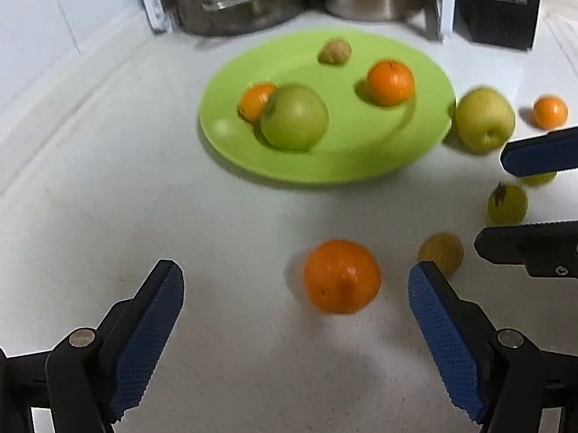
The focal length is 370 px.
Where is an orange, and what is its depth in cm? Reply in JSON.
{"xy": [342, 275], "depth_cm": 17.2}
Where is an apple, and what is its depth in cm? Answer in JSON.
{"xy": [294, 116], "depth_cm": 25.2}
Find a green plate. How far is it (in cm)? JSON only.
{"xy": [360, 153], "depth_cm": 26.3}
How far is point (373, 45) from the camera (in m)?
0.36
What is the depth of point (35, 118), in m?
0.33
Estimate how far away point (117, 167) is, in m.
0.30
